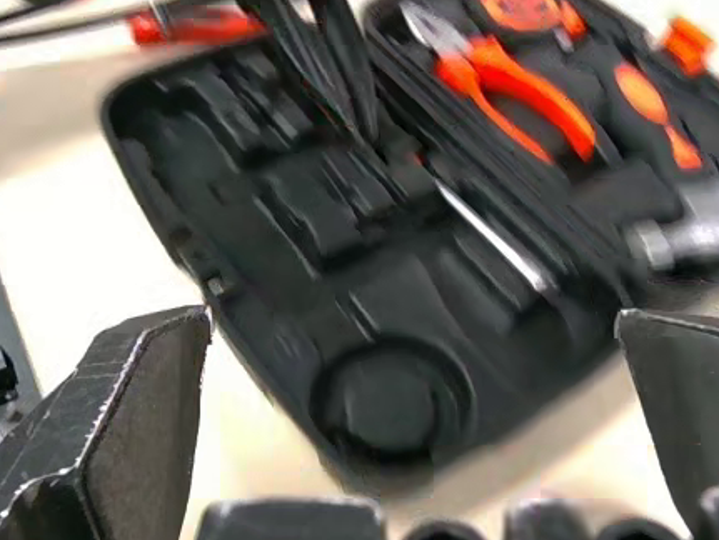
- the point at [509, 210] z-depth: 11.3 inches.
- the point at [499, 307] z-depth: 10.4 inches.
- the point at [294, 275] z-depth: 11.0 inches.
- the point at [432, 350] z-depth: 9.6 inches.
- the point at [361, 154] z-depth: 12.1 inches.
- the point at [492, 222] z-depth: 11.4 inches.
